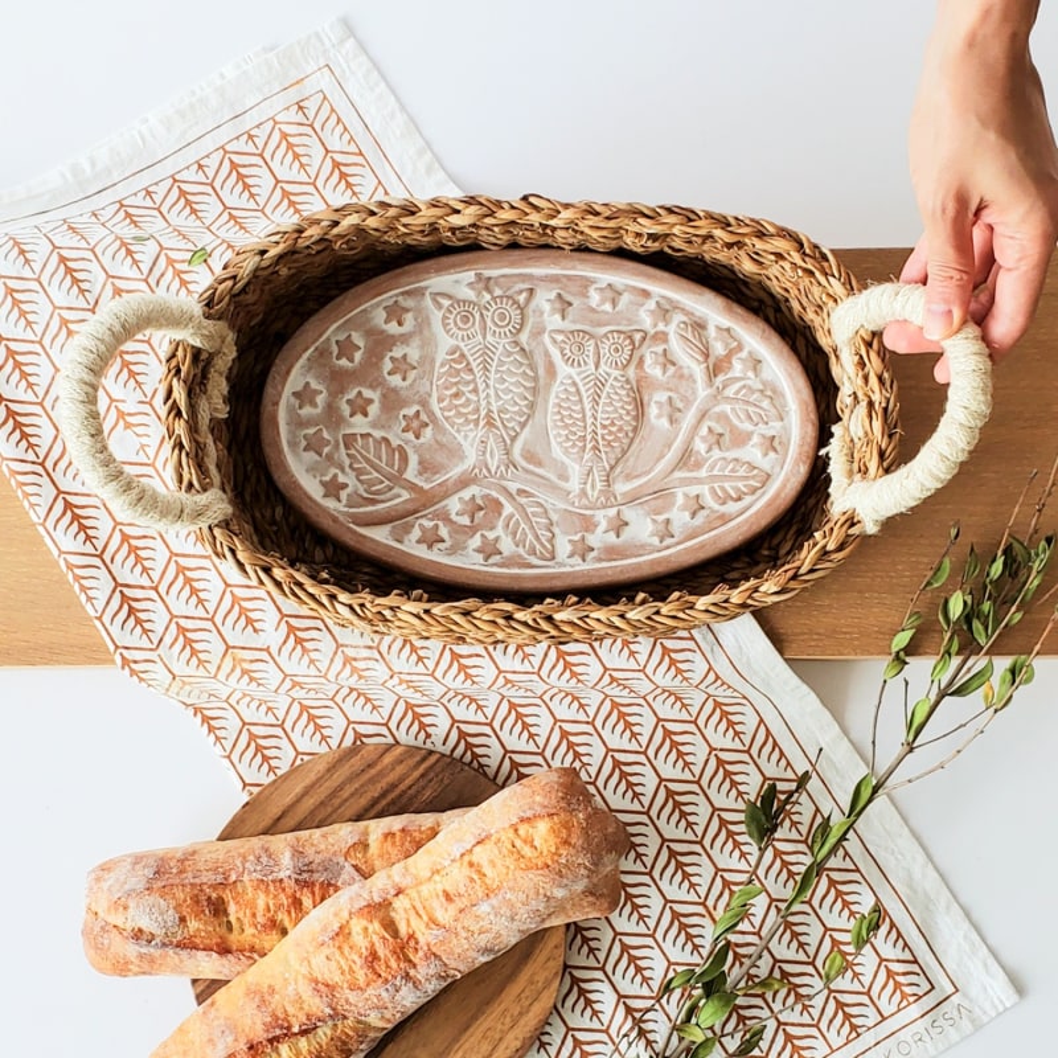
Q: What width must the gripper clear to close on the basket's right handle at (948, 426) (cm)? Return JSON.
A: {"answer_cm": 6.5}
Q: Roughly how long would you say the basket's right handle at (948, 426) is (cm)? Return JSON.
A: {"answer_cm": 9.9}
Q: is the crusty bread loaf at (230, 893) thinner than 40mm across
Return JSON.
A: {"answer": false}
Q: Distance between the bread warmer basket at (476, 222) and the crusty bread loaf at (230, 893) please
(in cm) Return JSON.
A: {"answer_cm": 34.4}
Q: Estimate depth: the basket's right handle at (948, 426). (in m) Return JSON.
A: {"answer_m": 0.737}
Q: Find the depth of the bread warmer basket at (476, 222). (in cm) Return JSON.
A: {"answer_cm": 83.8}
